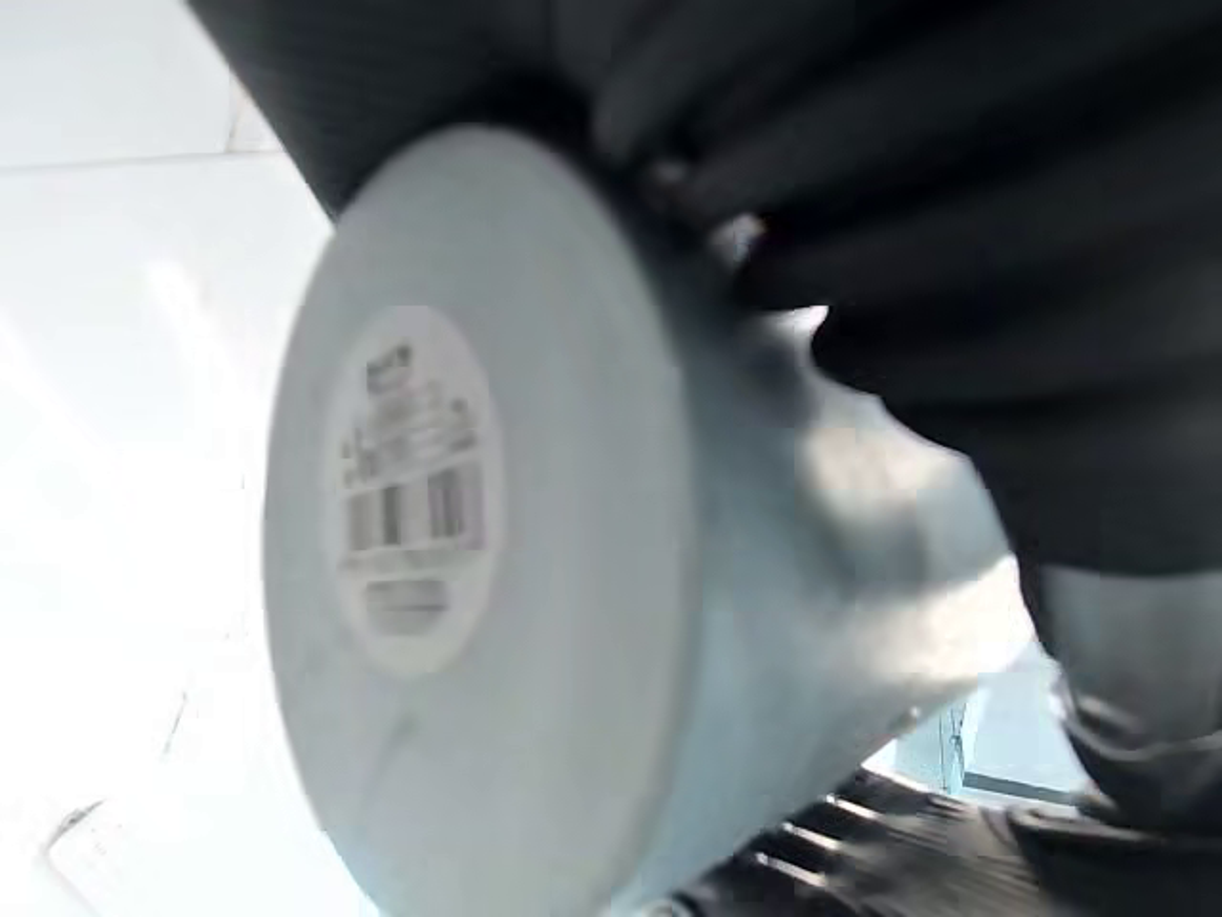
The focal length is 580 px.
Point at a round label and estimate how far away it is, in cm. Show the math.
Pixel: (413, 488)
Opposite edges: (413, 306), (413, 675)
Span in the image = 675 - 306 = 369 px
Real span: about 5.4 cm
Distance = focal length * real span / span in the image = 580 * 5.4 / 369 = 8.5 cm
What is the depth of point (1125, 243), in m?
0.047
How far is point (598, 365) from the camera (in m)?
0.066
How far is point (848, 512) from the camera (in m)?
0.078
